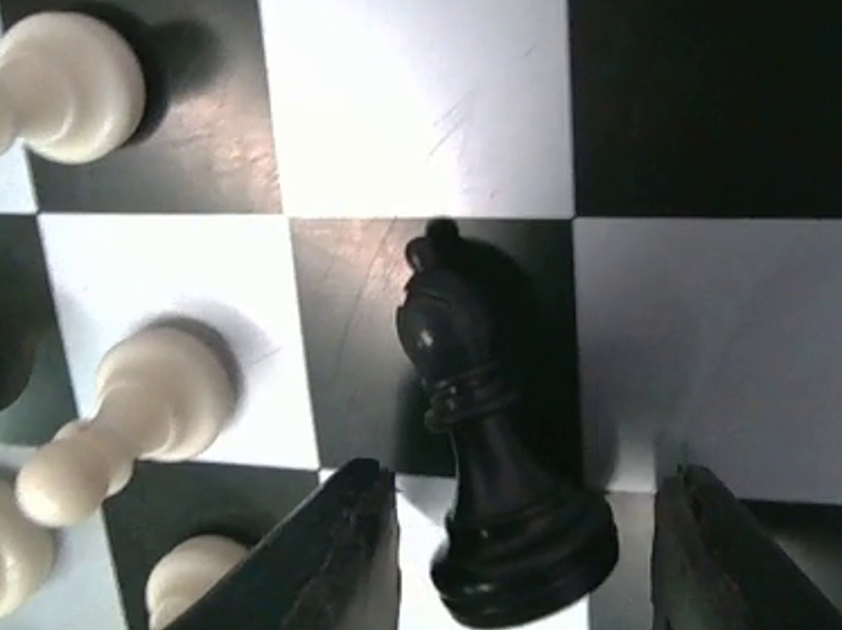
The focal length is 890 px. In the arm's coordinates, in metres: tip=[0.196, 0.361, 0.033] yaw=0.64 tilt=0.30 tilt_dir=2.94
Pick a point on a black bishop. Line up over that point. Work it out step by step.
Black bishop: at (486, 427)
Going straight down, the gripper lands at: (536, 497)
Offset right in the picture ≈ -0.005 m
Offset up in the picture ≈ 0.010 m
Picture right, in the arm's axes = (cos(yaw), sin(yaw)) = (cos(0.64), sin(0.64)) = (0.802, 0.597)
Picture up, in the arm's axes = (-sin(yaw), cos(yaw)) = (-0.597, 0.802)
Move = offset right * picture right + offset up * picture up = -0.005 * (0.802, 0.597) + 0.010 * (-0.597, 0.802) = (-0.010, 0.005) m
Goal = tip + move = (0.196, 0.361) + (-0.010, 0.005) = (0.186, 0.366) m
Distance to move = sqrt((-0.010)^2 + 0.005^2) = 0.011 m
Already lined up (within 0.02 m)? 0.011 < 0.02, so yes
